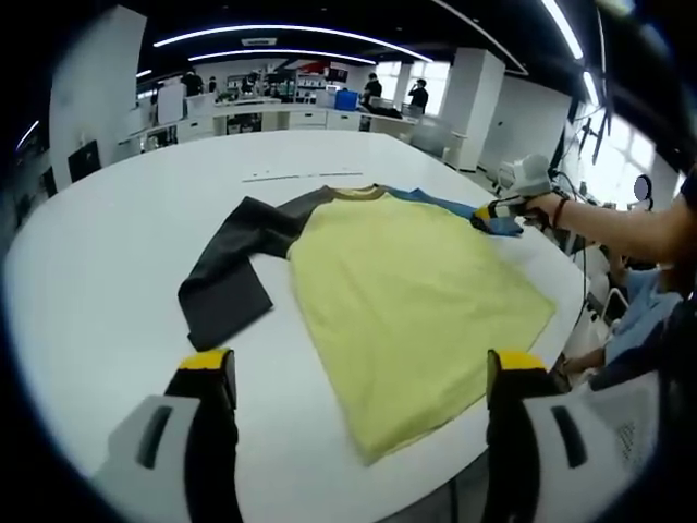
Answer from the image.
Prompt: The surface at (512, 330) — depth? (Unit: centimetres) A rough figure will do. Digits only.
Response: 24

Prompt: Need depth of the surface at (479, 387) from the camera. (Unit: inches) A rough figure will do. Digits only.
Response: 7

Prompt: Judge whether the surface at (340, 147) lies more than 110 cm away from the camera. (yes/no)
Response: no

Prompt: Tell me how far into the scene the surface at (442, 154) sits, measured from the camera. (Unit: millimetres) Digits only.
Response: 2397

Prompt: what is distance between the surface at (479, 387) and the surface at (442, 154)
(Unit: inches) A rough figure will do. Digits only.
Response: 107

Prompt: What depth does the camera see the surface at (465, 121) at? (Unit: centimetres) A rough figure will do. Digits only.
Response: 341

